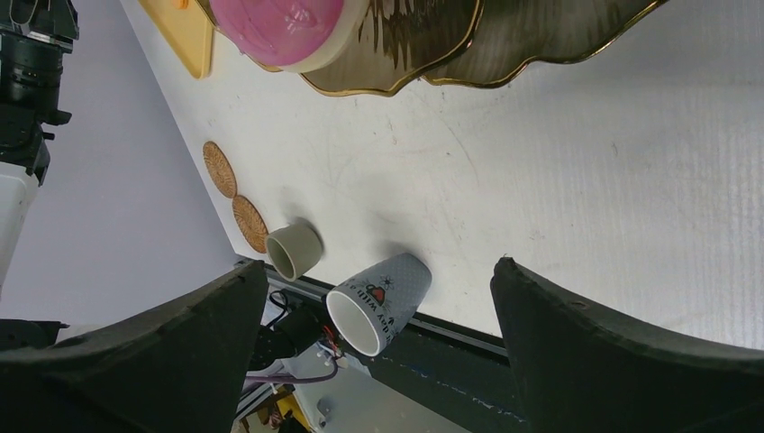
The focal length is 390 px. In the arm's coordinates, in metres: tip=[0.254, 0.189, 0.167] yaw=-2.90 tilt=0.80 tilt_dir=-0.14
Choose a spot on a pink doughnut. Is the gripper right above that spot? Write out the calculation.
Pink doughnut: at (293, 33)
Spot straight below the gripper: (553, 145)
Gap right in the picture ≈ -0.042 m
Gap up in the picture ≈ 0.077 m
Picture right, in the arm's axes = (cos(yaw), sin(yaw)) = (cos(-2.90), sin(-2.90)) = (-0.971, -0.239)
Picture up, in the arm's axes = (-sin(yaw), cos(yaw)) = (0.239, -0.971)
Move = gap right × picture right + gap up × picture up = -0.042 × (-0.971, -0.239) + 0.077 × (0.239, -0.971) = (0.059, -0.065) m
Target = tip + move = (0.254, 0.189) + (0.059, -0.065) = (0.313, 0.124) m
Length of the move = √(0.059² + (-0.065)²) = 0.088 m
Lined up (within 0.02 m)? 0.088 ≥ 0.02, so no
